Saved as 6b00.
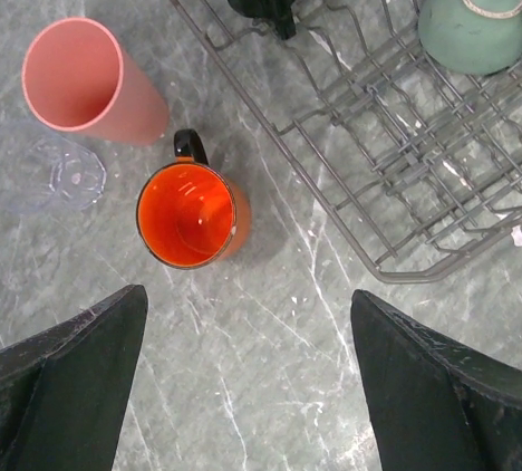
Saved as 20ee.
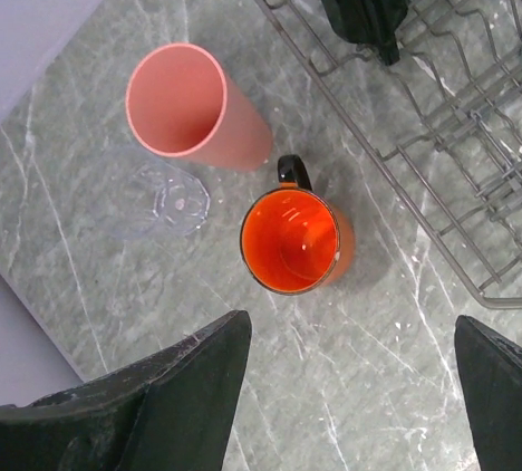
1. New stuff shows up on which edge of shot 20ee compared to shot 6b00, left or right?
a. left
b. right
a
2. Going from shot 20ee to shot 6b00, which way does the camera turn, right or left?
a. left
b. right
b
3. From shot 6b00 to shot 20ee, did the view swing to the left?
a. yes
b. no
a
